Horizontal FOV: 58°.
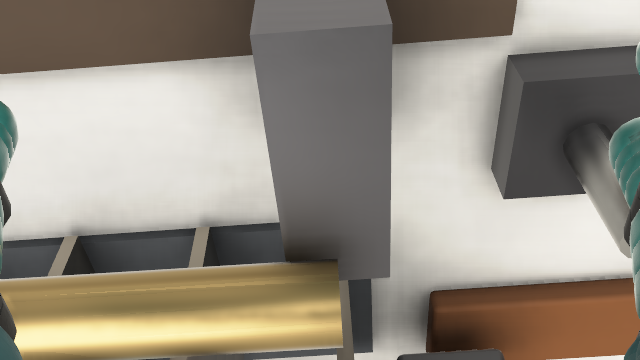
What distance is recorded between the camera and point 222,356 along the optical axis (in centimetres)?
26.8

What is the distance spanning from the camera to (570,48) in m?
0.214

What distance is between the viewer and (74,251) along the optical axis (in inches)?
10.14

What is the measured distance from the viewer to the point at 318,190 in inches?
5.90

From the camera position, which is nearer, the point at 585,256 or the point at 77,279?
the point at 77,279

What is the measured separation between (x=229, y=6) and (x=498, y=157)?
12.2cm

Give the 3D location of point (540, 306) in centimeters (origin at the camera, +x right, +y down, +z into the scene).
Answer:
(11.0, 6.3, 28.9)

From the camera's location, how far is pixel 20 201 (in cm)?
25.5

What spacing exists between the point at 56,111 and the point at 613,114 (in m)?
0.209

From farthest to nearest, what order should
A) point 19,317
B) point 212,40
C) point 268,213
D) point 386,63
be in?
1. point 268,213
2. point 212,40
3. point 19,317
4. point 386,63

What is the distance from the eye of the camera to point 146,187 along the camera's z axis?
0.252m

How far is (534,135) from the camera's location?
0.214 meters

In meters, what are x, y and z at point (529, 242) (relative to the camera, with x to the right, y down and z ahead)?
(0.101, 0.030, 0.279)

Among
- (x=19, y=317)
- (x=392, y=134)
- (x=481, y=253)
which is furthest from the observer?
(x=481, y=253)

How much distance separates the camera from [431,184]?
255mm

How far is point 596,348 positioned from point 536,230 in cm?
9.0

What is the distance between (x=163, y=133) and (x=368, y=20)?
134mm

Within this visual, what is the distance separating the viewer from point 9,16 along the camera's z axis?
19.1 centimetres

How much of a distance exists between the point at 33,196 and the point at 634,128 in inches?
9.15

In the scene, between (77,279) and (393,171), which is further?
(393,171)

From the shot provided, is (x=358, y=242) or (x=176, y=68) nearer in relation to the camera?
(x=358, y=242)

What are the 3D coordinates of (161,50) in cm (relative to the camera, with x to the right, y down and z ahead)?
(-5.5, -4.5, 20.0)

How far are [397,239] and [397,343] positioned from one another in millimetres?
84
